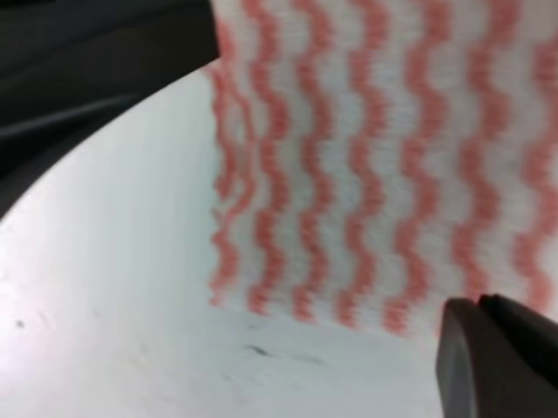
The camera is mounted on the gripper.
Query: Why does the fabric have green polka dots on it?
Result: It doesn't have green polka dots; it has wavy reddish stripes on a pale background.
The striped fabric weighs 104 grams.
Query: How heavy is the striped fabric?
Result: The striped fabric weighs 104 grams.
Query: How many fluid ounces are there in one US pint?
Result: 16 fluid ounces
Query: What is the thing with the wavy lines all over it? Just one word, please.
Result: Cloth
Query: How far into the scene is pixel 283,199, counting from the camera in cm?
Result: It's roughly 16.9cm from the lens.
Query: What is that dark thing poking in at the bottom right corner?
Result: It looks like part of the gripper holding the camera.
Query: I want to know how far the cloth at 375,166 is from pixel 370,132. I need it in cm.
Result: roughly 1.0cm
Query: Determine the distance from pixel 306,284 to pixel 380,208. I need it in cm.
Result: About 3.7cm.
